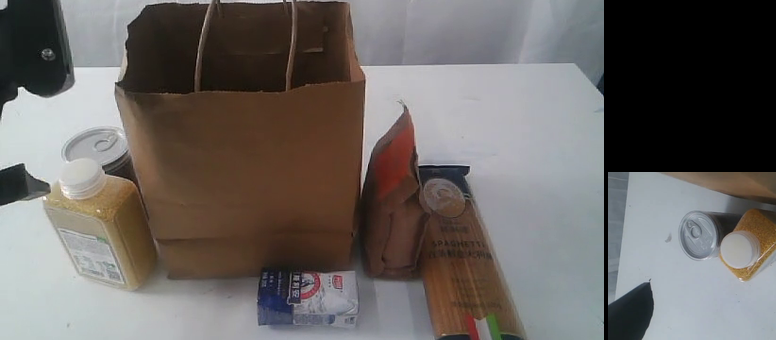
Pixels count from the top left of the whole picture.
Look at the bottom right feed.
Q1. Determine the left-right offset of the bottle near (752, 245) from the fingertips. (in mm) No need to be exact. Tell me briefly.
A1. Roughly 34 mm right.

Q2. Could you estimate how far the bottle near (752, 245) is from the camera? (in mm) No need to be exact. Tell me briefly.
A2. 170 mm.

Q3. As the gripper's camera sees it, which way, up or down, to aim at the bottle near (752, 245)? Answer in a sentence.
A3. It has to go up to point at the bottle near (752, 245).

